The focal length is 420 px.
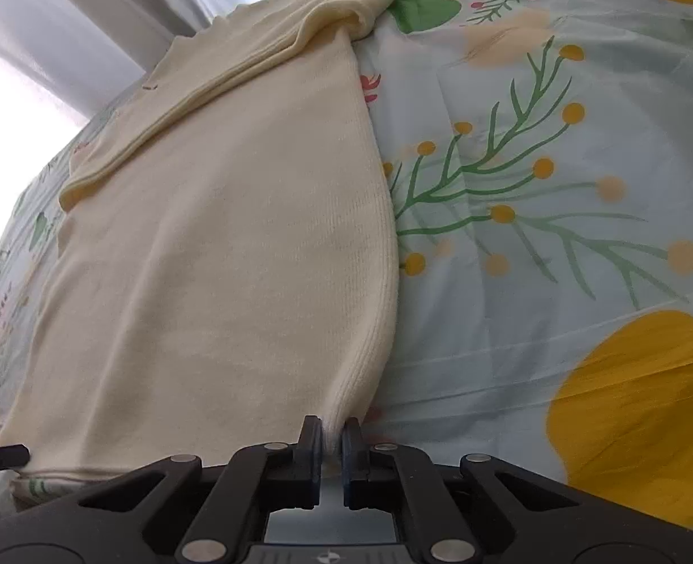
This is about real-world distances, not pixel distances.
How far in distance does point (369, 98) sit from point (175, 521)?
0.838 feet

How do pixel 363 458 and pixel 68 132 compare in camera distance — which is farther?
pixel 68 132

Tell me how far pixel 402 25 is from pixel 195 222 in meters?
0.217

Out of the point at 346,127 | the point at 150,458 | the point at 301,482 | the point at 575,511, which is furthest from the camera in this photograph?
the point at 346,127

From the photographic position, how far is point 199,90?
0.363 metres

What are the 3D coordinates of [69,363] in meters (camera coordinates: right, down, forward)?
(-0.228, 0.062, 0.290)

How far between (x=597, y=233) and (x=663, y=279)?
3.3cm

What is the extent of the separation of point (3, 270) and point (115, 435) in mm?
607

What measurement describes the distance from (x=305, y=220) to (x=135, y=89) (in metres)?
0.535

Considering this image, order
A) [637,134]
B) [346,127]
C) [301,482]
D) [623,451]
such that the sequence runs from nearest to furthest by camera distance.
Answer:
1. [301,482]
2. [623,451]
3. [637,134]
4. [346,127]

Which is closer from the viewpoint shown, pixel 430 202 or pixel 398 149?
pixel 430 202

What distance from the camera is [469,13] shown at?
0.257 meters

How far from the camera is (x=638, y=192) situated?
5.46 inches

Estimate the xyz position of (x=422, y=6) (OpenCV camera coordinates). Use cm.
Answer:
(6.4, -22.9, 29.3)

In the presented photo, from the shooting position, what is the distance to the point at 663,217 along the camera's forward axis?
0.424ft

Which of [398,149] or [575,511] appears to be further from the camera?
[398,149]

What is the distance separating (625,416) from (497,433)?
47mm

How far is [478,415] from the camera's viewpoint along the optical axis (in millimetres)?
143

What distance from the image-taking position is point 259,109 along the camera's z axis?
308mm

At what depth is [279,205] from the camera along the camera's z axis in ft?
0.792

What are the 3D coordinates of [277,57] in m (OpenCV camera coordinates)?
(-0.058, -0.199, 0.332)

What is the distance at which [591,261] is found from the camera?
142 millimetres

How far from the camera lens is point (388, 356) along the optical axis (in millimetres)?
162
